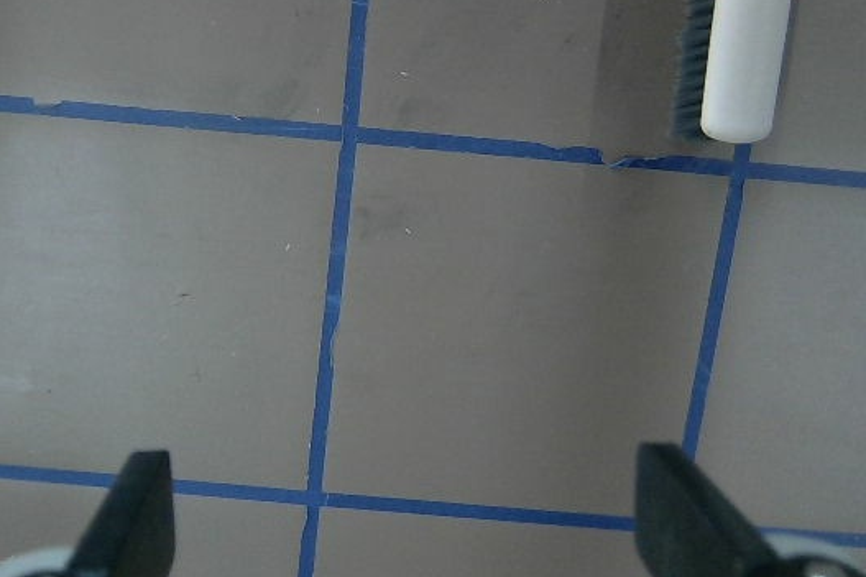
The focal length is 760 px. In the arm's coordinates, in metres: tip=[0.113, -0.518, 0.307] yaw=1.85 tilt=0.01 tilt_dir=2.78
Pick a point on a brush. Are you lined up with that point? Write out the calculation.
Brush: at (732, 40)
Spot straight below the gripper: (364, 236)
Gap right in the picture ~ 0.191 m
Gap up in the picture ~ 0.108 m
Picture right, in the arm's axes = (cos(yaw), sin(yaw)) = (cos(1.85), sin(1.85)) = (-0.276, 0.961)
Picture up, in the arm's axes = (-sin(yaw), cos(yaw)) = (-0.961, -0.276)
Move = gap right * picture right + gap up * picture up = 0.191 * (-0.276, 0.961) + 0.108 * (-0.961, -0.276) = (-0.157, 0.154) m
Goal = tip + move = (0.113, -0.518) + (-0.157, 0.154) = (-0.044, -0.364) m
Length of the move = sqrt((-0.157)**2 + 0.154**2) = 0.220 m
Lined up (within 0.02 m)? 0.220 >= 0.02, so no
